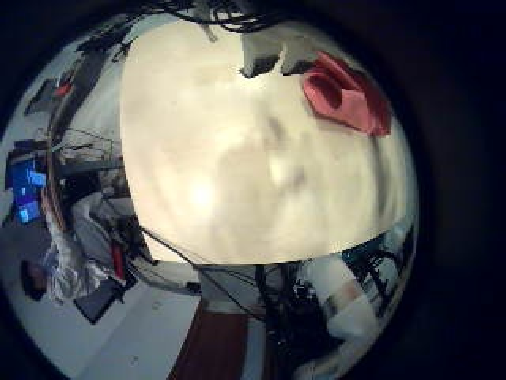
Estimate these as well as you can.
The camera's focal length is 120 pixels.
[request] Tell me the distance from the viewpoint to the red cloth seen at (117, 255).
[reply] 75.5 centimeters.
